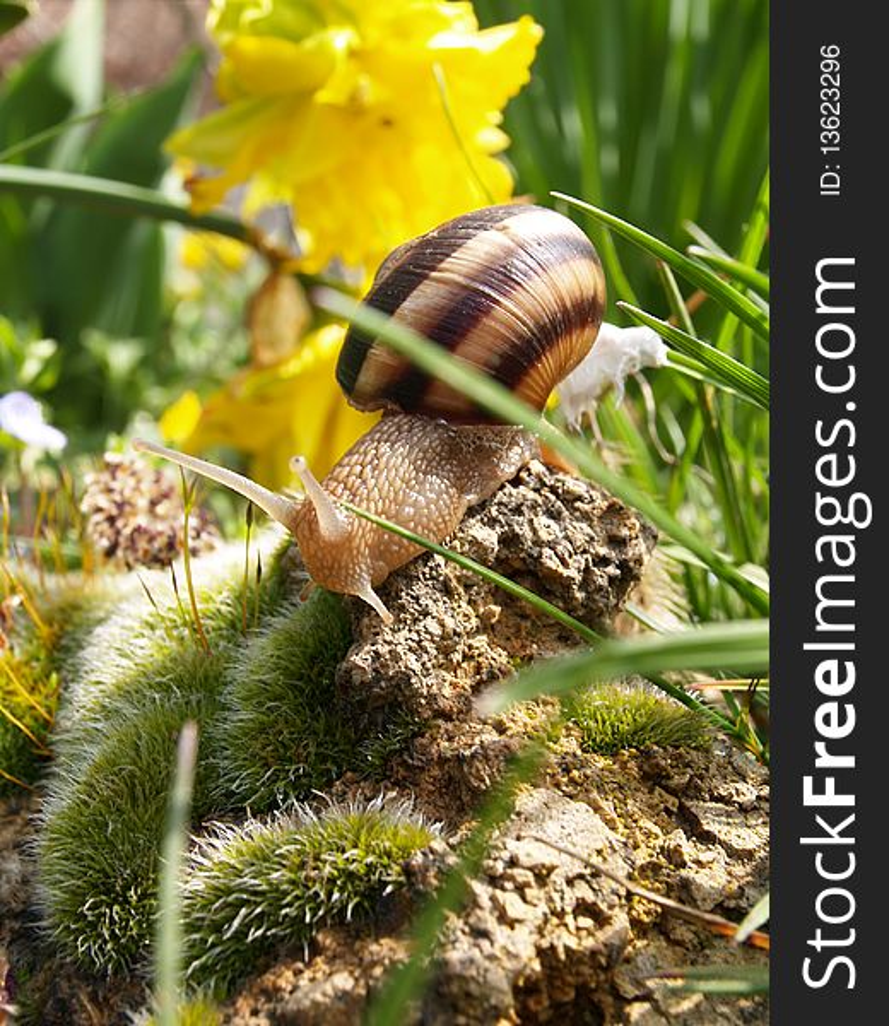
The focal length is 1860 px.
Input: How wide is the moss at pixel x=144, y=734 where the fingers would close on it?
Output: Approx. 3.2cm.
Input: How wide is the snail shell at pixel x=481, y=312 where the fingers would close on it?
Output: Approx. 3.6cm.
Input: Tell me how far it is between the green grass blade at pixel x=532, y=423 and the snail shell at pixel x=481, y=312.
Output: Approx. 5.3cm.
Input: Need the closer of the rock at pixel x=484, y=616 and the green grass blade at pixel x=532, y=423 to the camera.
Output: The green grass blade.
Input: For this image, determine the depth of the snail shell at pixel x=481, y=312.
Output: Approx. 23.4cm.
